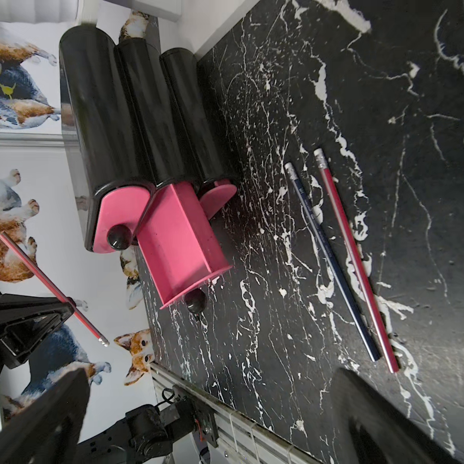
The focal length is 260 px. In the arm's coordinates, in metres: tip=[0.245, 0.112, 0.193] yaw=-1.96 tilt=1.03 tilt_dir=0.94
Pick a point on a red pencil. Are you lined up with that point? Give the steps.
Red pencil: at (326, 173)
Going straight down, the gripper lands at: (426, 276)
Error right in the image ≈ -0.085 m
Error up in the image ≈ 0.065 m
Image right, in the arm's axes = (cos(yaw), sin(yaw)) = (cos(-1.96), sin(-1.96)) = (-0.379, -0.925)
Image up, in the arm's axes = (-sin(yaw), cos(yaw)) = (0.925, -0.379)
Move = error right · image right + error up · image up = -0.085 · (-0.379, -0.925) + 0.065 · (0.925, -0.379) = (0.092, 0.054) m
Goal = tip + move = (0.245, 0.112) + (0.092, 0.054) = (0.337, 0.166) m
Length of the move = √(0.092² + 0.054²) = 0.107 m
Lined up (within 0.02 m)? 0.107 ≥ 0.02, so no
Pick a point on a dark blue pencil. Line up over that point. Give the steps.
Dark blue pencil: at (315, 229)
Going straight down, the gripper lands at: (426, 276)
Error right in the image ≈ -0.089 m
Error up in the image ≈ 0.014 m
Image right, in the arm's axes = (cos(yaw), sin(yaw)) = (cos(-1.96), sin(-1.96)) = (-0.379, -0.925)
Image up, in the arm's axes = (-sin(yaw), cos(yaw)) = (0.925, -0.379)
Move = error right · image right + error up · image up = -0.089 · (-0.379, -0.925) + 0.014 · (0.925, -0.379) = (0.047, 0.077) m
Goal = tip + move = (0.245, 0.112) + (0.047, 0.077) = (0.292, 0.189) m
Length of the move = √(0.047² + 0.077²) = 0.090 m
Already lined up (within 0.02 m)? 0.090 ≥ 0.02, so no
